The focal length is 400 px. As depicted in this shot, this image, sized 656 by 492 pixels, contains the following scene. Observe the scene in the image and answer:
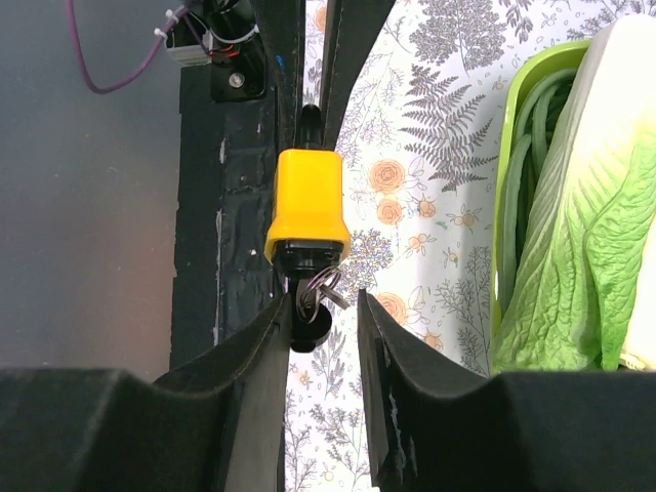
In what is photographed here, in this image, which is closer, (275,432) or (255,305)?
(275,432)

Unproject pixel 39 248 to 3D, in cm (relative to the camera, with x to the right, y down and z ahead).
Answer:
(-36.1, -0.2, 49.8)

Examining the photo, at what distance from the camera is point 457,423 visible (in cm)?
4.6

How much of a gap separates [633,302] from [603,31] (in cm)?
21.7

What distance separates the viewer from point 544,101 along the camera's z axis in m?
0.354

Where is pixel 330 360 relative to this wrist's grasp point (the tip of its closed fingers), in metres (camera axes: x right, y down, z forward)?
(0.004, 0.094, 0.267)

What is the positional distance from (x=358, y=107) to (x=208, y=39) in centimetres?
21.5

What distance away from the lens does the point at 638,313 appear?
0.935 ft

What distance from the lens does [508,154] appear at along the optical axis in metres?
0.345

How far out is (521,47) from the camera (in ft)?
1.453

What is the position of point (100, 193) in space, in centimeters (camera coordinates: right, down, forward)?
(-28.3, -7.1, 49.7)

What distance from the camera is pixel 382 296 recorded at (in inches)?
16.51

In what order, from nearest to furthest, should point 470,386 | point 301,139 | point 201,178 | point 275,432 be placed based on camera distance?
point 470,386 < point 275,432 < point 301,139 < point 201,178

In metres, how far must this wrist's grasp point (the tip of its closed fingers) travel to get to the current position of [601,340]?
0.206

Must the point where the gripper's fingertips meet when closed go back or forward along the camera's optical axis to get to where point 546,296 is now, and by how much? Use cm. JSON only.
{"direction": "forward", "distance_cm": 11.8}

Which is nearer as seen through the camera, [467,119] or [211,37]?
[467,119]

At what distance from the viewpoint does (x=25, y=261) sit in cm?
49.8

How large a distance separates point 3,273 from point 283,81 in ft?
1.775

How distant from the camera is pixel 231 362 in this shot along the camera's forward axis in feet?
0.277

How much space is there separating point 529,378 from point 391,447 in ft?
0.149

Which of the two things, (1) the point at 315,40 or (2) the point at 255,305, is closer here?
(2) the point at 255,305

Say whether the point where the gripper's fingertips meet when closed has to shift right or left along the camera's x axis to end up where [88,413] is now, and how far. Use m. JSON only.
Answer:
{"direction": "left", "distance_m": 0.018}

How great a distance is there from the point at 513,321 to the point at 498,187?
121mm

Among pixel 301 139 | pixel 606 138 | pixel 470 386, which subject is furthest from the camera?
pixel 606 138

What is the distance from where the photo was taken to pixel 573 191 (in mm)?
278

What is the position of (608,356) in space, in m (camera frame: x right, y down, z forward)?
(0.175, 0.066, 0.249)

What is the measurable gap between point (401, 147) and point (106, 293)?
381mm
